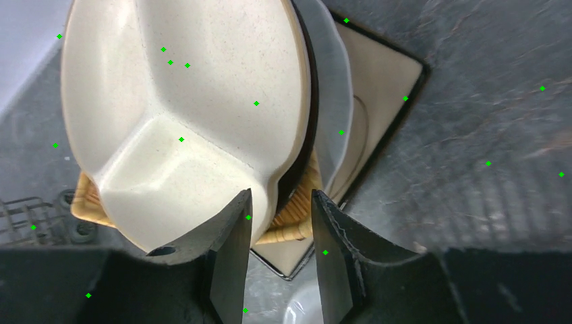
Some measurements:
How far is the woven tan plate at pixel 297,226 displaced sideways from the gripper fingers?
Right by 10 millimetres.
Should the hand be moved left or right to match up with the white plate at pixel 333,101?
Right.
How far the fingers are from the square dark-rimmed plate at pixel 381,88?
About 108 millimetres.
